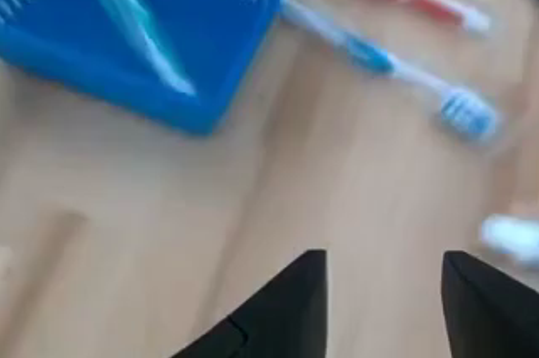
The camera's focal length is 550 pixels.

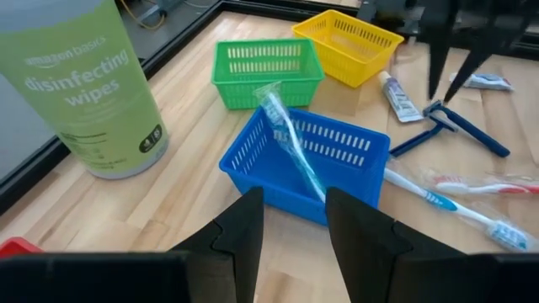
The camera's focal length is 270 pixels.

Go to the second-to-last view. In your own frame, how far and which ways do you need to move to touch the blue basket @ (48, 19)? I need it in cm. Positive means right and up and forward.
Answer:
-17.2, +3.9, +21.7
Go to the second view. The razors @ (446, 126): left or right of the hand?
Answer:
right
